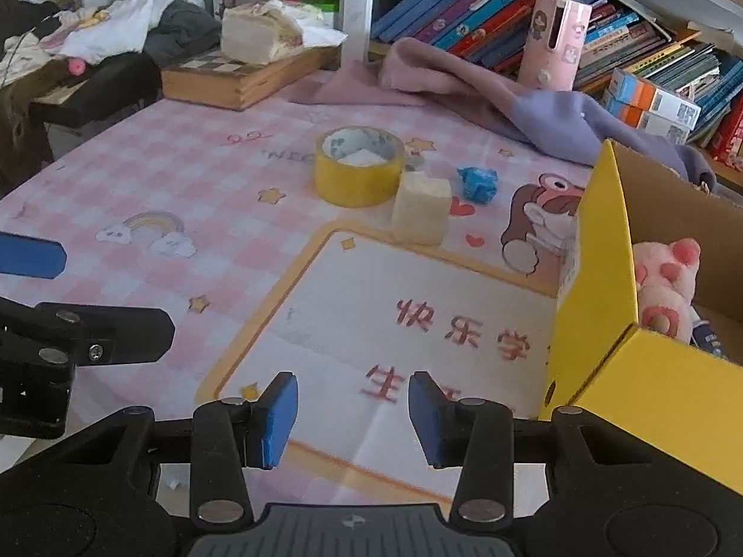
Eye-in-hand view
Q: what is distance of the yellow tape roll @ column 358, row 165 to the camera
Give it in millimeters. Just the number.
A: 382
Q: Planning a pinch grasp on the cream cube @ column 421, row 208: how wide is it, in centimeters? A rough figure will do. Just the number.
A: 5
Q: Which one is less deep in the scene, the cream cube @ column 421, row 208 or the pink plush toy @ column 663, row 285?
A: pink plush toy
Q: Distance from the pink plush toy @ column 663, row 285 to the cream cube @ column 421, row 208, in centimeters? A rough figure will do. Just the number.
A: 20
